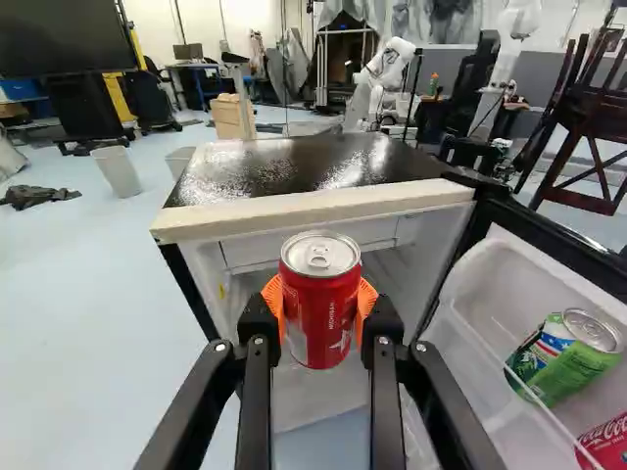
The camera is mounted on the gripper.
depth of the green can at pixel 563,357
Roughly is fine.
22 centimeters.
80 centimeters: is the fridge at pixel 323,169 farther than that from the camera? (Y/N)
N.
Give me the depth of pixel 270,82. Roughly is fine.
670 centimeters.
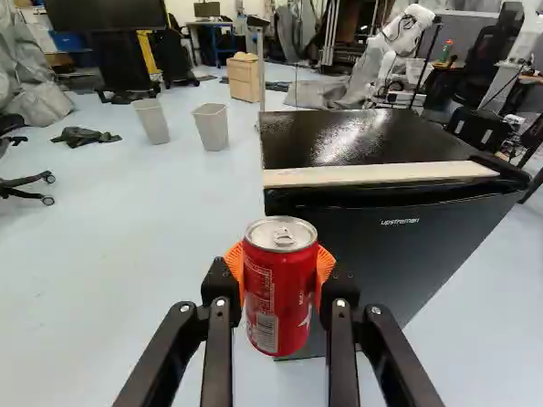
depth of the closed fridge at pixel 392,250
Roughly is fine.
43 centimeters.
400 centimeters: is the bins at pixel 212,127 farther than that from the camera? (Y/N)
N.
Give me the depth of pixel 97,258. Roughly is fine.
123 centimeters.
